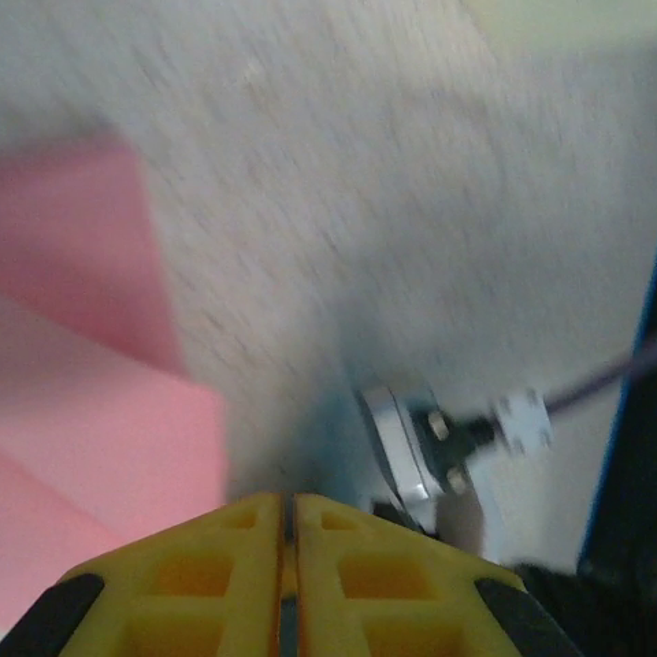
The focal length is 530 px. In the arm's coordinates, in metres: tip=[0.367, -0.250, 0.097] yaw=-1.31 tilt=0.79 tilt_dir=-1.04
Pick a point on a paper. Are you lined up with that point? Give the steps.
Paper: pixel (14, 448)
Where the gripper would land, going straight down: (82, 386)
Gap right in the picture ≈ -0.020 m
Gap up in the picture ≈ -0.013 m
Picture right, in the arm's axes = (cos(yaw), sin(yaw)) = (cos(-1.31), sin(-1.31)) = (0.258, -0.966)
Picture up, in the arm's axes = (-sin(yaw), cos(yaw)) = (0.966, 0.258)
Move = gap right × picture right + gap up × picture up = -0.020 × (0.258, -0.966) + (-0.013) × (0.966, 0.258) = (-0.018, 0.016) m
Goal = tip + move = (0.367, -0.250) + (-0.018, 0.016) = (0.349, -0.234) m
Distance to move = √((-0.018)² + 0.016²) = 0.024 m
Lined up (within 0.02 m)? 0.024 ≥ 0.02, so no
